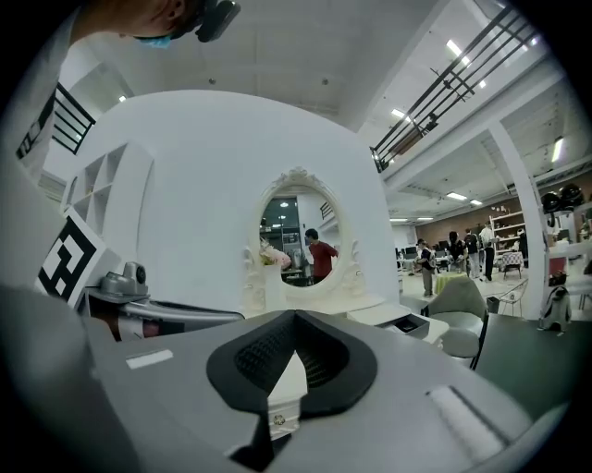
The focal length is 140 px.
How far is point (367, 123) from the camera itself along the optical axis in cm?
344.1

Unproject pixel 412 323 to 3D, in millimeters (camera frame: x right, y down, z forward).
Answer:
(467, 344, 420)

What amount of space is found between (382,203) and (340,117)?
470.4 centimetres

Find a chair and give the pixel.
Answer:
(458, 309)

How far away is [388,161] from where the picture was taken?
9.244 feet

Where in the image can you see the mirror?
(300,241)

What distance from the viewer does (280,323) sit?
8.5 cm

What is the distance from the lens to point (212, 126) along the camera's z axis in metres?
0.765

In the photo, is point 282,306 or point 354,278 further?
point 354,278

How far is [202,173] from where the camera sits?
2.348 ft

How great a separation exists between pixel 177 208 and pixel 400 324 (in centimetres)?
127.8

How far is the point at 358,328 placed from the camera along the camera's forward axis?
0.233ft

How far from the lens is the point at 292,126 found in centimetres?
85.0

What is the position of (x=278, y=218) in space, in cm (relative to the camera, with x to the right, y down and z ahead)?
(-10.4, -12.0, 79.8)

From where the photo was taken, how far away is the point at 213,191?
712 mm

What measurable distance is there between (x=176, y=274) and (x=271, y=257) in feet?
1.911

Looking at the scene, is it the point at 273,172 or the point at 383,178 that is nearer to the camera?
the point at 273,172

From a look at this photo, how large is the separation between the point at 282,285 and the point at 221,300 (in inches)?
13.79

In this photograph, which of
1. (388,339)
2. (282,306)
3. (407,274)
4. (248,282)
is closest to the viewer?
(388,339)
